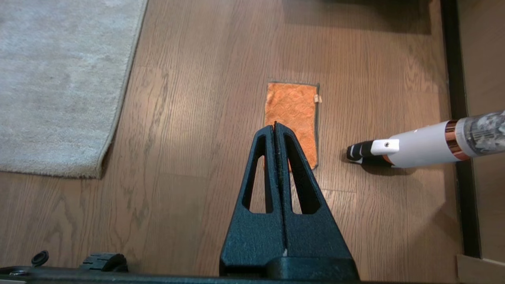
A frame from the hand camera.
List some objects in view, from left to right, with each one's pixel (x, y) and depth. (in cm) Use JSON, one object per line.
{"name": "gray rug", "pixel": [65, 65], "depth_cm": 73.1}
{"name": "orange cloth", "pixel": [293, 106], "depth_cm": 68.8}
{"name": "white handheld vacuum", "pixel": [465, 138], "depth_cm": 41.8}

